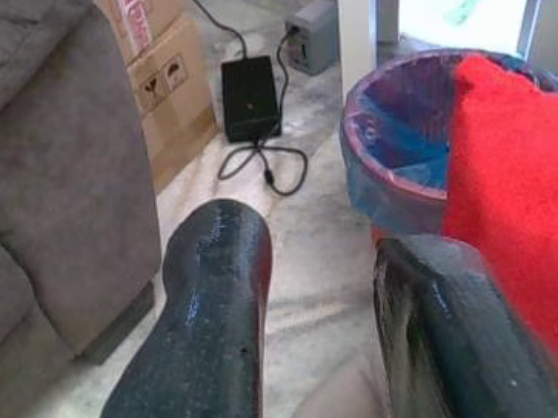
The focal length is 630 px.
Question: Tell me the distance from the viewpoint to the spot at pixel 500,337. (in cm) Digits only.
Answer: 6.6

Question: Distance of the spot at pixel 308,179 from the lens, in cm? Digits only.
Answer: 103.2

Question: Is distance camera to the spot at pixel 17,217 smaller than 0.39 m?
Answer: No

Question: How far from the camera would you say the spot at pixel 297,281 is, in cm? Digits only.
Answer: 90.5

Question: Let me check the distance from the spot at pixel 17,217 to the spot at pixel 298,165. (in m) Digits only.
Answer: 0.544

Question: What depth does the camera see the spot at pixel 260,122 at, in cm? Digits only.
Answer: 107.1

